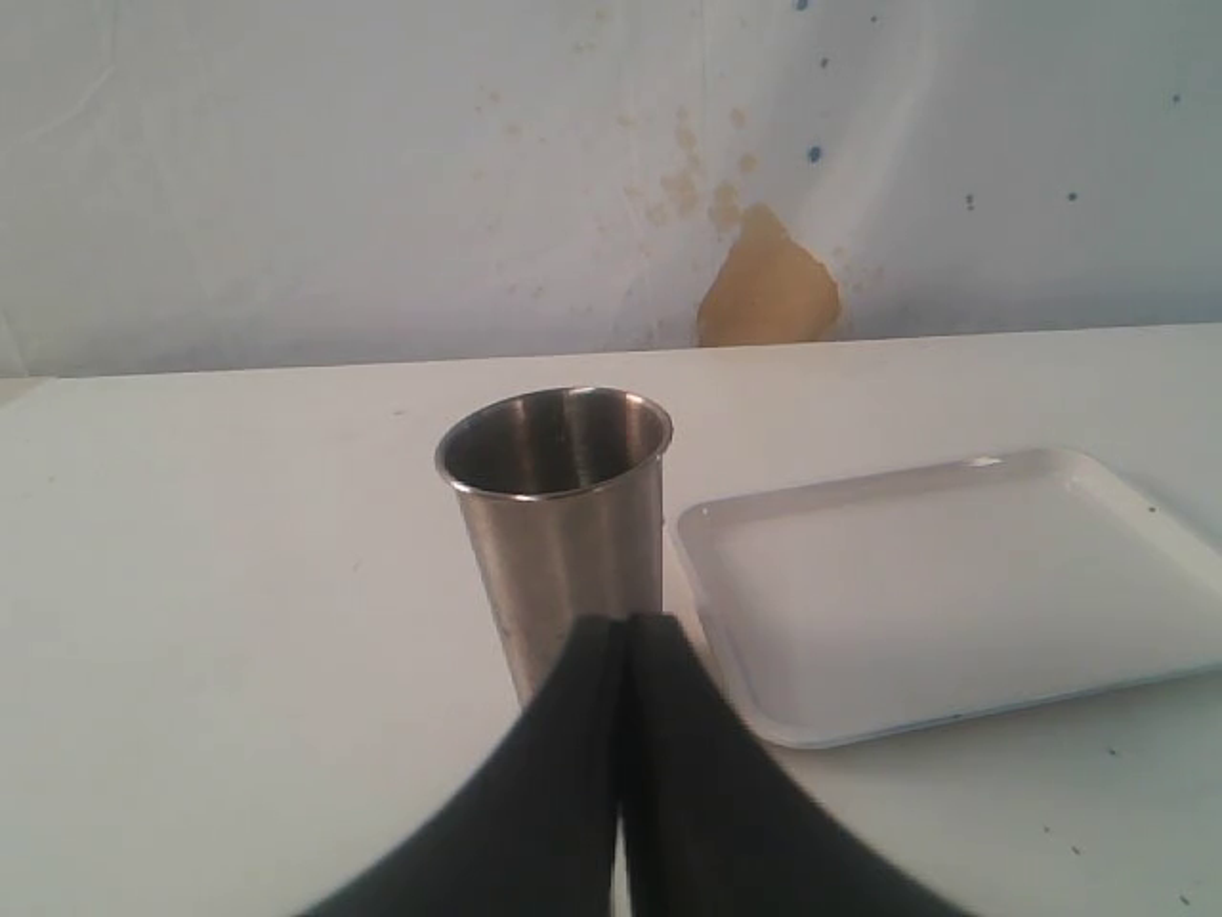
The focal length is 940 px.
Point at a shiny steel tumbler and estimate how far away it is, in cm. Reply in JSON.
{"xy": [554, 516], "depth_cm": 30.3}
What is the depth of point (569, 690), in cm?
9.3
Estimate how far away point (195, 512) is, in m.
0.535
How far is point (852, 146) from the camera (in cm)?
66.8
